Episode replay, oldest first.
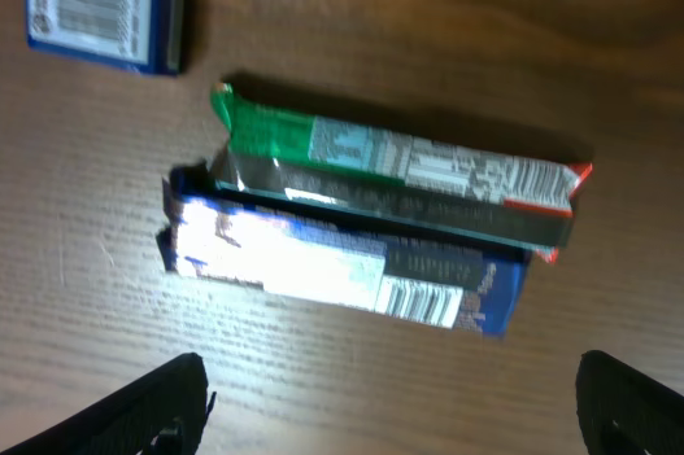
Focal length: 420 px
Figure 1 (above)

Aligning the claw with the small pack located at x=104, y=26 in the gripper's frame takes 8.3 centimetres left and 7.5 centimetres up.
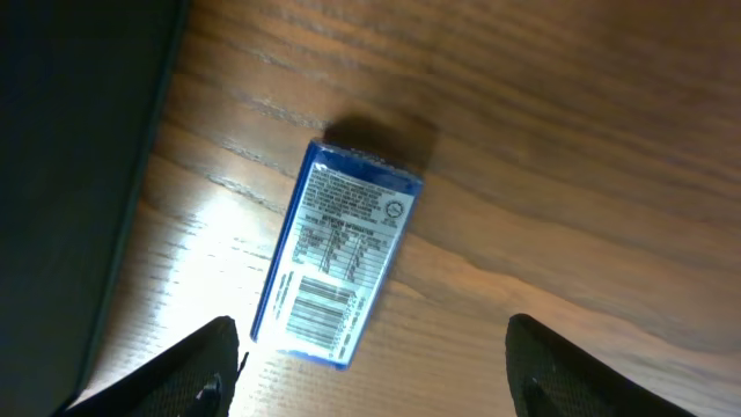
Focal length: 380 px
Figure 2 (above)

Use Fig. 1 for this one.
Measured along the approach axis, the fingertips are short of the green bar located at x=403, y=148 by 6.4 centimetres.
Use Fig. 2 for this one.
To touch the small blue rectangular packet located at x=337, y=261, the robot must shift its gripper 1.0 centimetres left, 0.2 centimetres up and 3.5 centimetres forward.
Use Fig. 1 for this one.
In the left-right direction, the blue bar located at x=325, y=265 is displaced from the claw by 2.2 centimetres left.
